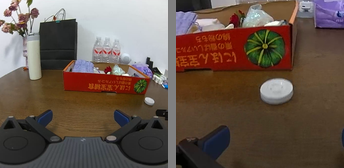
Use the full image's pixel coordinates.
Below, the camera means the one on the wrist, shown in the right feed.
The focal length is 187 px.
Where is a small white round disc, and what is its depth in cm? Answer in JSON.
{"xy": [277, 91], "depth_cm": 21.9}
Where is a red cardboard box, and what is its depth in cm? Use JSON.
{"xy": [211, 54], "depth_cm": 26.9}
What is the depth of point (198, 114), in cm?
20.5
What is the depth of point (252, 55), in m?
0.265
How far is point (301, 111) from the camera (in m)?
0.204
